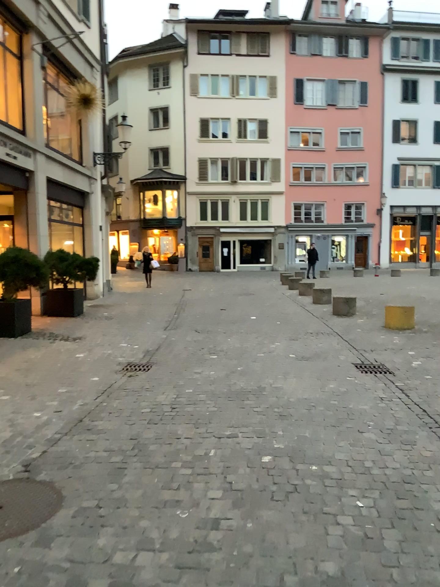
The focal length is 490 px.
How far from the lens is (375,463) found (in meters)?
3.26

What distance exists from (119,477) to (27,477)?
618 millimetres

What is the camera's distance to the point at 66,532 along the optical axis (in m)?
2.51

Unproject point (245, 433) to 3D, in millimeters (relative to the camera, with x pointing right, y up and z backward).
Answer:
(205, -1145, -3832)

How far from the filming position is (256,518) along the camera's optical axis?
2562 mm

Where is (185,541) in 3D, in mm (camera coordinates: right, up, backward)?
(-162, -1228, -2367)

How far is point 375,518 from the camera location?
255cm

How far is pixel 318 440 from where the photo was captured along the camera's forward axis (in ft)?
12.0

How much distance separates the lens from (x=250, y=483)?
2963mm

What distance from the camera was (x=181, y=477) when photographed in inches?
121

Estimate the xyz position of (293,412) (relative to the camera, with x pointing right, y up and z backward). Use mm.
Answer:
(656, -1110, -4324)

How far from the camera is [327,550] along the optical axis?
2.27 meters

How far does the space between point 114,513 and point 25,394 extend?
2696mm

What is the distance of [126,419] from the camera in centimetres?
425
